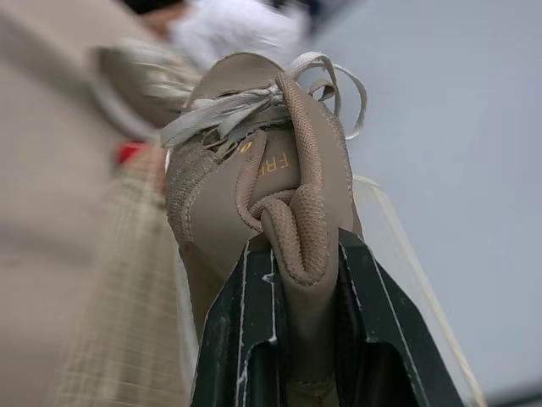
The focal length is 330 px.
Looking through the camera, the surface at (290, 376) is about 2.9 in away.
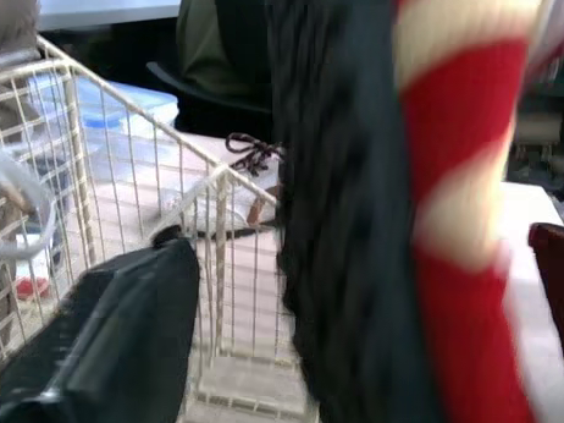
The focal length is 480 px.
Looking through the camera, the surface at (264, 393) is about 11.3 in away.
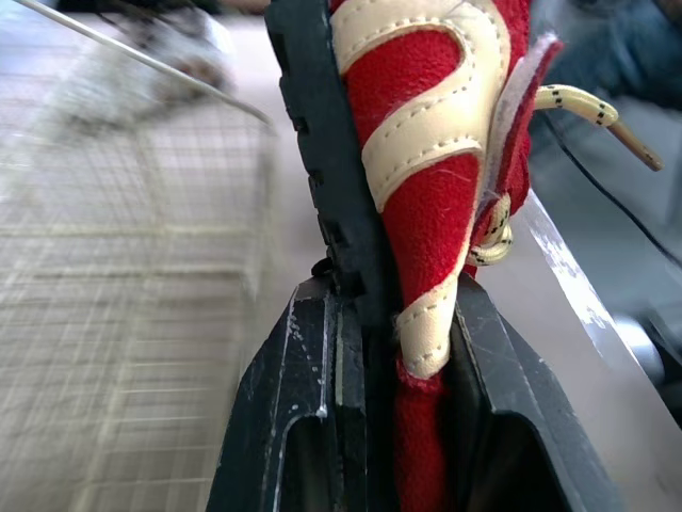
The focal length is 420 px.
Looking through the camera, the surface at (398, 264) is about 2.5 in away.
